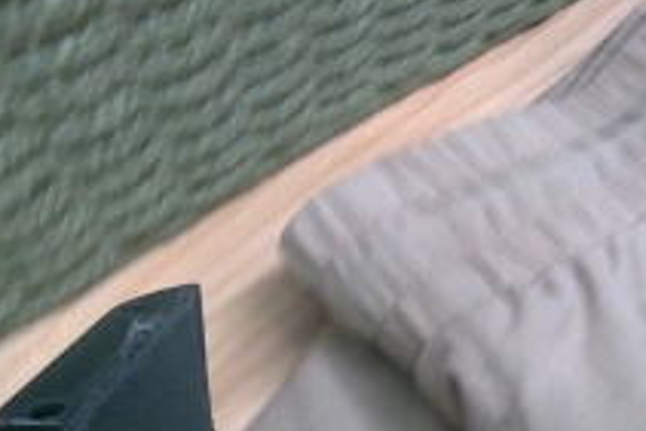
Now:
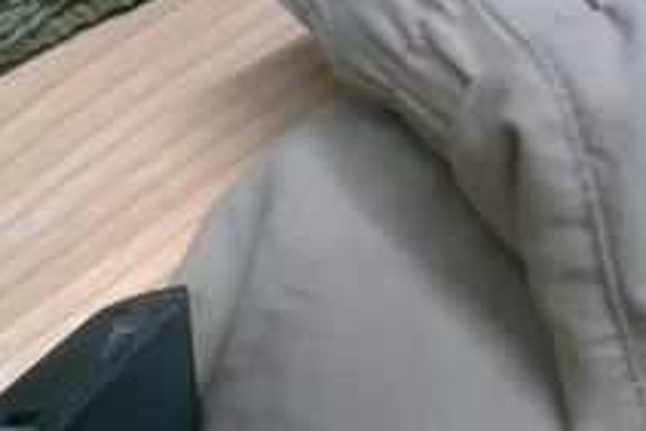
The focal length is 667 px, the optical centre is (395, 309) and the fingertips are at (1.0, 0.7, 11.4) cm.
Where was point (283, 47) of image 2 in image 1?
[283, 270]
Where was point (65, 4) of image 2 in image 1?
[129, 243]
